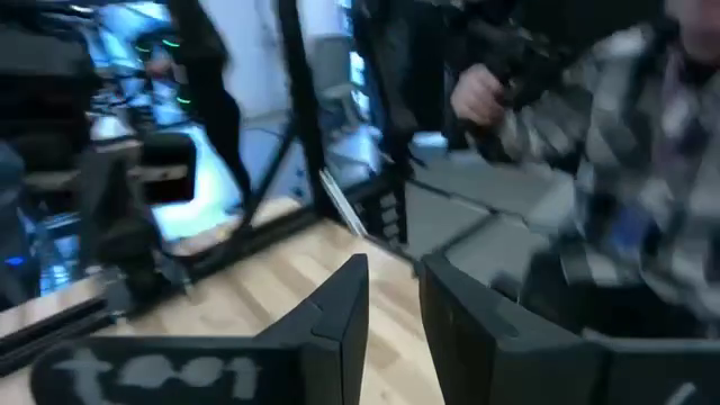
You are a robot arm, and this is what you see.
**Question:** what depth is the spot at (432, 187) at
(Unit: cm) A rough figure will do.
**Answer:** 316

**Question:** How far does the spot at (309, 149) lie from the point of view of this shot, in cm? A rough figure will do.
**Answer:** 75

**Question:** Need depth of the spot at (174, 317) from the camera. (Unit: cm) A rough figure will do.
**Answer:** 59

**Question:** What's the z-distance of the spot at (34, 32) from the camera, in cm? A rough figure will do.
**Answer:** 22

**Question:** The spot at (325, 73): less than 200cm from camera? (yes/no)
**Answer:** no

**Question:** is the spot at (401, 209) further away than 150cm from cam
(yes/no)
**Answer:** no

